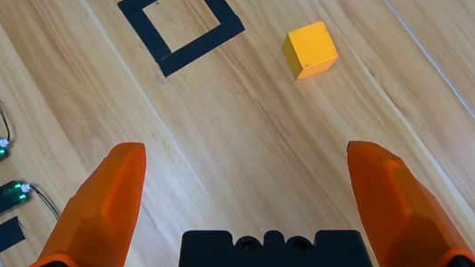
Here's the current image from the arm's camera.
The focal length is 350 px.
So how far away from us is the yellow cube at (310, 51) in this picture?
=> 34.3 centimeters
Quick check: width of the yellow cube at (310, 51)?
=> 4.7 centimeters
